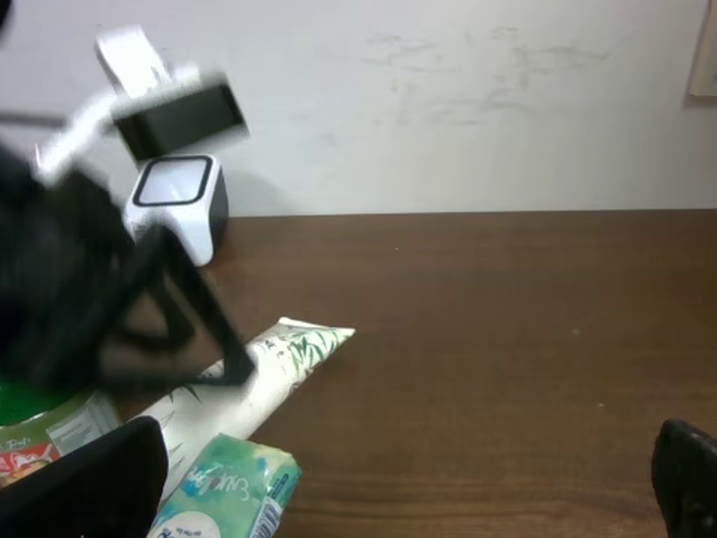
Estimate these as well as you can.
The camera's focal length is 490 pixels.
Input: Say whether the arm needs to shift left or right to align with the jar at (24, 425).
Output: Left.
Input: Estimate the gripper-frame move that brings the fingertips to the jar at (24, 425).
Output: Left by 19.1 cm, down by 10.1 cm, forward by 11.3 cm.
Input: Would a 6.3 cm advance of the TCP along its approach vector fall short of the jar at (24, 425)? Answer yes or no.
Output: Yes.
